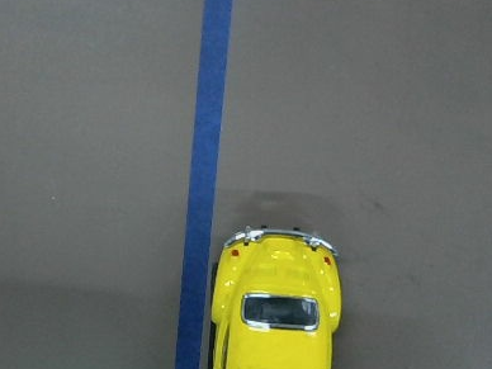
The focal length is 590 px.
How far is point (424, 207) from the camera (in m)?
0.22
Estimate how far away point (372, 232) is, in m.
0.22
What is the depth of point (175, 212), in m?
0.23
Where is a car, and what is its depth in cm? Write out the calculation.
Location: (277, 282)
Opposite edges: (210, 357), (330, 366)
Apparent size = sqrt((330 - 210)^2 + (366 - 357)^2) = 120 px
Actual size: about 4.2 cm
Depth = focal length * actual size / apparent size = 590 * 4.2 / 120 = 20.6 cm
